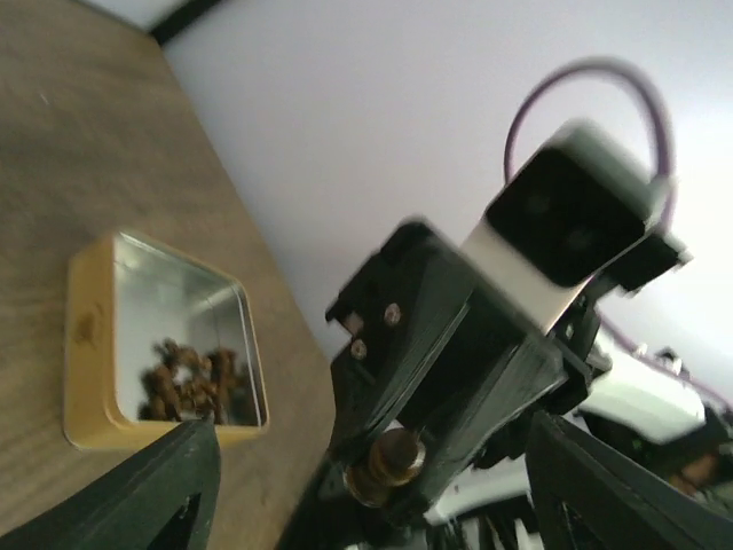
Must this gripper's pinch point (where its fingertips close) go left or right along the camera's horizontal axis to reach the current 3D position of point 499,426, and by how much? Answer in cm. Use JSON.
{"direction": "right", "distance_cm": 3.8}

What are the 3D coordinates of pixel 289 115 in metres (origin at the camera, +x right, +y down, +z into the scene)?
(-0.142, -0.284, 0.777)

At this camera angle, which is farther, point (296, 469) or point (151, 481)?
point (296, 469)

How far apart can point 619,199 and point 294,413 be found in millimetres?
568

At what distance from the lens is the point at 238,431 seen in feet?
1.412

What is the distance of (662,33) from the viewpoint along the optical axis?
0.637m

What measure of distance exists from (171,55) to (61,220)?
1.706 ft

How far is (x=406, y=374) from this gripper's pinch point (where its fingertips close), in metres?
0.033

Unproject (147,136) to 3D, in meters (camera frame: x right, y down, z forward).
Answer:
(-0.301, -0.191, 0.599)

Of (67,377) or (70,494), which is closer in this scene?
(70,494)

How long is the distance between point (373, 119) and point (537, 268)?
64.3cm

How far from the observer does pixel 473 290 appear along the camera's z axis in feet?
0.541

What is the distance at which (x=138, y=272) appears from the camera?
1.546 feet

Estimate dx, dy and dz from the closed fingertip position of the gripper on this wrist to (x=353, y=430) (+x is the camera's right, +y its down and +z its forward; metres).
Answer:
(-0.005, 0.004, 0.019)

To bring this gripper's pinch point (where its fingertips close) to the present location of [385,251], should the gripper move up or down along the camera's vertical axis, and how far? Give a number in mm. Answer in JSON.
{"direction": "up", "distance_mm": 46}

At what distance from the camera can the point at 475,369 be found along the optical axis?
173 millimetres

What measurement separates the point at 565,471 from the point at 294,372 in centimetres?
62.9

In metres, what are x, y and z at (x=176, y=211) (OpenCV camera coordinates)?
(-0.255, -0.089, 0.587)

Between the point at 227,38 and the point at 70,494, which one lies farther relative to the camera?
the point at 227,38

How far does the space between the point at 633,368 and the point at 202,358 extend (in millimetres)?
414

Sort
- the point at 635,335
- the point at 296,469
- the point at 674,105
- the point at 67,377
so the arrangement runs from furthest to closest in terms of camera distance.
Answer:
the point at 635,335 > the point at 674,105 > the point at 296,469 > the point at 67,377

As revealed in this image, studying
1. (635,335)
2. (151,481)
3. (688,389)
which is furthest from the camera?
(635,335)

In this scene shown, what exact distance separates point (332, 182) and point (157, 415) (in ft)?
1.620

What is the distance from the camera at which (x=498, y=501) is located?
0.476 metres

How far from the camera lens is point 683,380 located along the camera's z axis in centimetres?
40.5

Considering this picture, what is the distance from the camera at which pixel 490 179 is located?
73.2 centimetres

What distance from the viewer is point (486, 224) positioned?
16.9 cm
